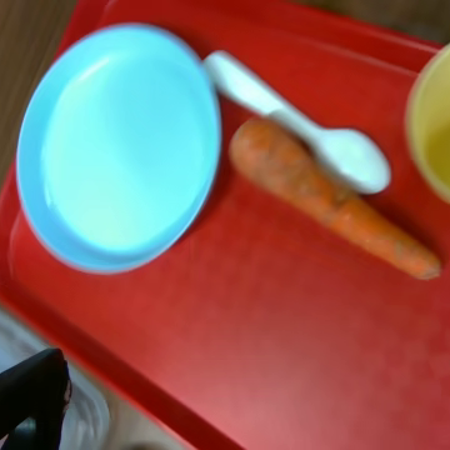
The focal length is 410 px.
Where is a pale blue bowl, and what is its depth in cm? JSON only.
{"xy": [116, 156], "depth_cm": 31.8}
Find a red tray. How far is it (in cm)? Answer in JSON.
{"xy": [278, 344], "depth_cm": 27.1}
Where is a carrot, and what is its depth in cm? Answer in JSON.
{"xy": [270, 158], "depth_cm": 24.0}
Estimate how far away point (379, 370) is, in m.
0.249
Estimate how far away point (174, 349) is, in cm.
29.7
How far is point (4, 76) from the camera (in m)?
0.377
